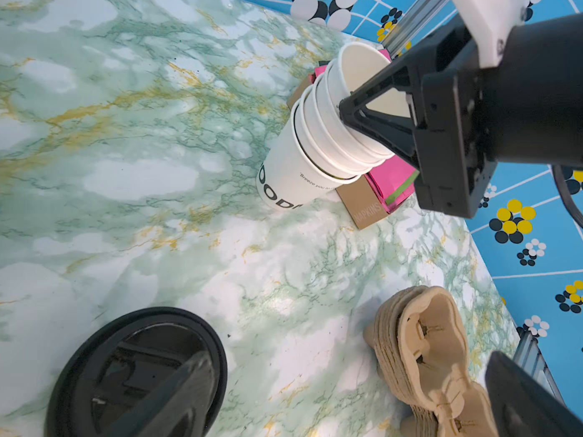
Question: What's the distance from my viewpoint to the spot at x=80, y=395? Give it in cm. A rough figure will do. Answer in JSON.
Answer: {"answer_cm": 17}

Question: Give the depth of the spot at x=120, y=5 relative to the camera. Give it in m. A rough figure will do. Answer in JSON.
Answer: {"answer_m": 0.33}

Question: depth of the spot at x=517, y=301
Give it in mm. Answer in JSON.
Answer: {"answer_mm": 554}

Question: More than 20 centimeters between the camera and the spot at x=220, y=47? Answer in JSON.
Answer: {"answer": true}

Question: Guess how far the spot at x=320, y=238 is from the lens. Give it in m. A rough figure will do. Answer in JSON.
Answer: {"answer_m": 0.36}

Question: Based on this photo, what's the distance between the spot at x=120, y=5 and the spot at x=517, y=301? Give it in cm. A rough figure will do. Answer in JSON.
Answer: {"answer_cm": 82}

